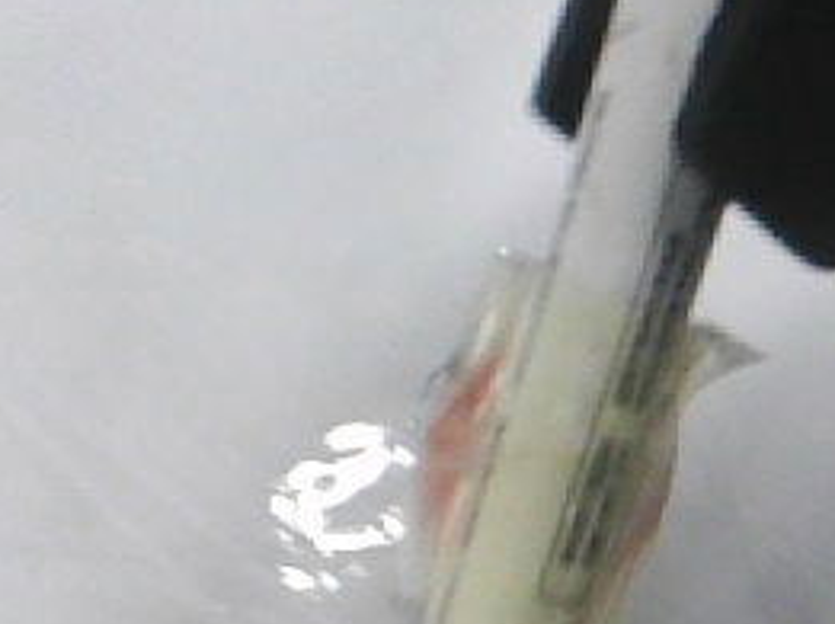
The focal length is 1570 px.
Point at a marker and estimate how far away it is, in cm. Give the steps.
Location: (593, 372)
Edge pixels: (485, 453), (638, 500)
Size in pixels = √((638 − 485)² + (500 − 453)²) = 160 px
Physical size ≈ 1.7 cm
Depth = focal length × physical size / size in pixels = 1570 × 1.7 / 160 = 16.7 cm
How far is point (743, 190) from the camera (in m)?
0.144
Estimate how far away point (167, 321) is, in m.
0.245
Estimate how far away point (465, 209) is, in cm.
28.7
